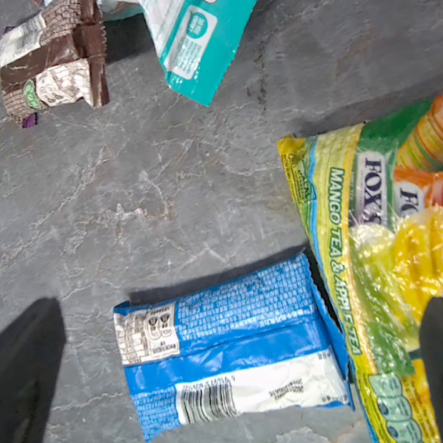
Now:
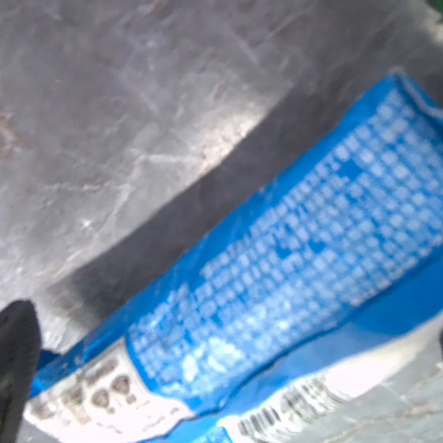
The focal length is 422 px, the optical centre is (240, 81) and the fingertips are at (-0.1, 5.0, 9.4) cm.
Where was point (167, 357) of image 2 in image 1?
[189, 313]
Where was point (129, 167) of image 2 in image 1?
[200, 249]
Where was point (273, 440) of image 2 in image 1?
[191, 415]
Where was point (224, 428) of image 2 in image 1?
[176, 390]
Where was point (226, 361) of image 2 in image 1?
[210, 324]
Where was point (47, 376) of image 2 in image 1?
[130, 308]
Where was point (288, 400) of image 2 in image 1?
[209, 390]
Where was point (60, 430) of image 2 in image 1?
[124, 332]
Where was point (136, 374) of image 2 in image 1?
[173, 315]
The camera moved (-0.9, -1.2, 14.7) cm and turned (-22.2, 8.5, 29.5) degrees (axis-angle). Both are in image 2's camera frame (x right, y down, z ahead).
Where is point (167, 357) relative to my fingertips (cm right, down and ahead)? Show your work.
Match in image 1: (189, 313)
Lens distortion: small
Without the rotation = (189, 313) rotated by (22.2, -8.5, -29.5) degrees = (206, 147)
Parallax in y = 147 - 357 = -210 px
Pixels from centre = 147 - 81 = 66 px
Depth = (focal length * move down - pixels from centre * move ahead) / parallax = (422 * (-1.2) - 66 * 14.7) / (-210) = (-506.4 - 970.2) / (-210) = -1476.6 / (-210) = 7.0 cm
Right of the camera ≈ -1.2 cm
Down from the camera ≈ 4.3 cm
From the fingertips = (right, down, depth) - fingertips = (-1.2, 4.3, 7.0) - (-0.1, 5.0, 9.4) = (-1.1, -0.7, -2.4) cm
Between the fingers? maybe
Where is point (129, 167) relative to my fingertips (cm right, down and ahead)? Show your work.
Match in image 1: (200, 249)
Lens distortion: small, but non-square pixels can throw off triangulation
Estimated depth ≈ 9.0 cm
Right of the camera = (x - centre x) * depth / focal length = (129 - 240) * 9.0 / 422 = -2.4 cm
Down from the camera = (y - centre y) * depth / focal length = (167 - 81) * 9.0 / 422 = 1.8 cm
From the fingertips = (right, down, depth) - fingertips = (-2.4, 1.8, 9.0) - (-0.1, 5.0, 9.4) = (-2.3, -3.2, -0.4) cm
Between the fingers? no
